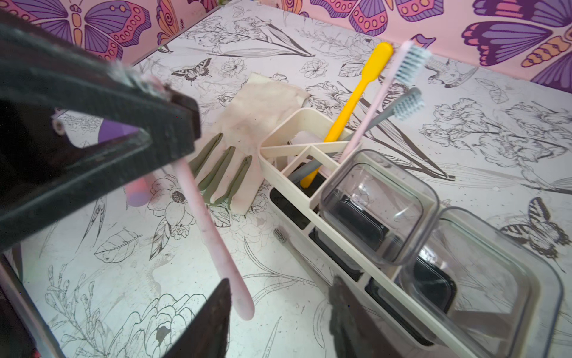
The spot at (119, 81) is 22.8 cm above the table.
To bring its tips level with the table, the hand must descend 15.7 cm.
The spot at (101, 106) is 22.6 cm above the table.
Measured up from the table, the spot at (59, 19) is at 8.5 cm.
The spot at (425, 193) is 10.5 cm above the table.
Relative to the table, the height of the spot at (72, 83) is 23.3 cm.
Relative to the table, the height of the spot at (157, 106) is 22.2 cm.
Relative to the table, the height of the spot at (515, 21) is 6.2 cm.
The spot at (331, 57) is 0.0 cm above the table.
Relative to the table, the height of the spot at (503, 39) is 3.4 cm.
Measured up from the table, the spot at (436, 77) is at 0.0 cm.
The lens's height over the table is 26.4 cm.
